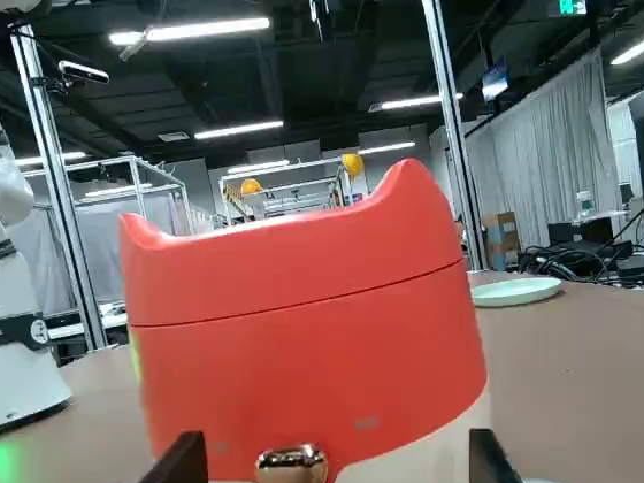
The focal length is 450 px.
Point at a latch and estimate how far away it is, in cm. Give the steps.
Location: (292, 474)
Edges: (257, 482), (328, 477)
Size in pixels = √((328 − 257)² + (482 − 477)²) = 71 px
True size ≈ 2.5 cm
Distance from the camera = focal length × true size / size in pixels = 450 × 2.5 / 71 = 15.8 cm
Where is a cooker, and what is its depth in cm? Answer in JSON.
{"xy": [331, 392], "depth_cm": 16.0}
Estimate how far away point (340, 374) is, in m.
0.161
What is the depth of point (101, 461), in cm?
43.0
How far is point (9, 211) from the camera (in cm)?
65.0
